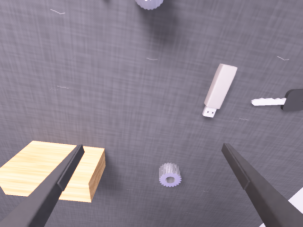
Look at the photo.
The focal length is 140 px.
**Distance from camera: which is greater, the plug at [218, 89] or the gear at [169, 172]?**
The gear

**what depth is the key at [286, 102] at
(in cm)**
12.8 centimetres

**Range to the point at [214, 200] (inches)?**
8.1 inches

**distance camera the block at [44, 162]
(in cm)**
13.9 centimetres

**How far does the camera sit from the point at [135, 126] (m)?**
0.148 metres

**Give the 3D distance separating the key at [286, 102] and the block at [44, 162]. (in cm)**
23.6 centimetres

